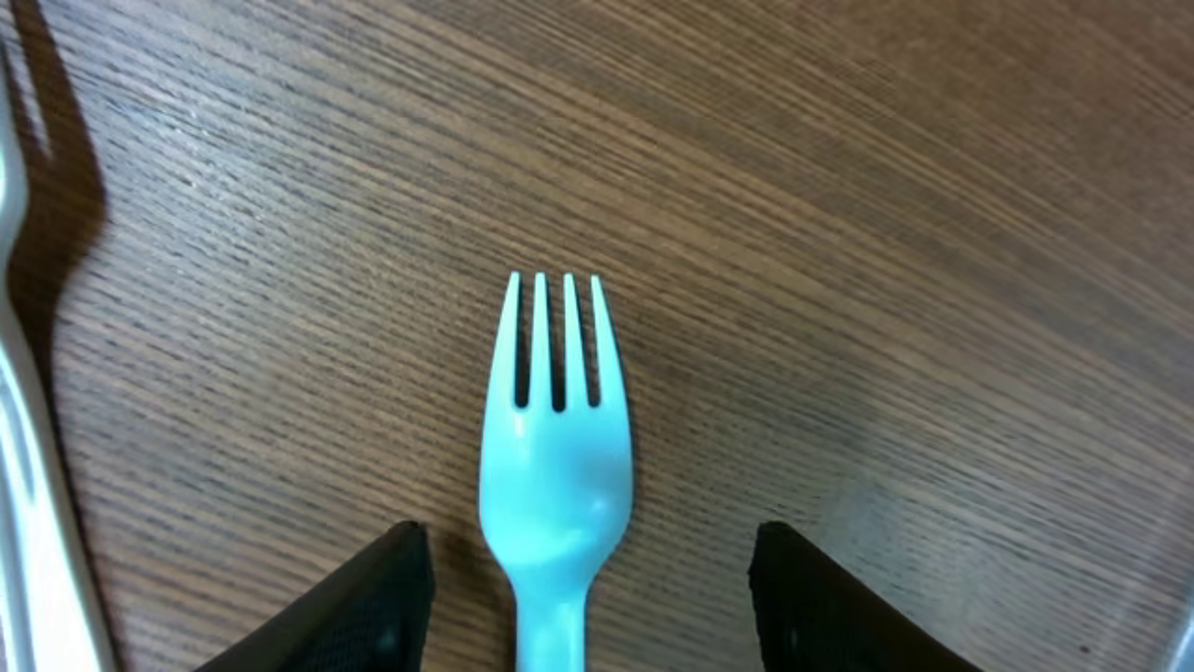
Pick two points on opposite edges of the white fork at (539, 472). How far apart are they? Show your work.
Actual size ≈ 2.7 cm
Opposite edges: (480, 472), (631, 472)
Size in the image = 631 - 480 = 151 px
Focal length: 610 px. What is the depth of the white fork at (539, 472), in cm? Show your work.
Distance from the camera = focal length * actual size / size in the image = 610 * 2.7 / 151 = 10.9 cm
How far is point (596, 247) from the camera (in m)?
0.11
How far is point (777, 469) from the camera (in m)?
0.12
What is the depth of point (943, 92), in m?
0.13
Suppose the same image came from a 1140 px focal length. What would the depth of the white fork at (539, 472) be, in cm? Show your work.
Distance from the camera = focal length * actual size / size in the image = 1140 * 2.7 / 151 = 20.4 cm
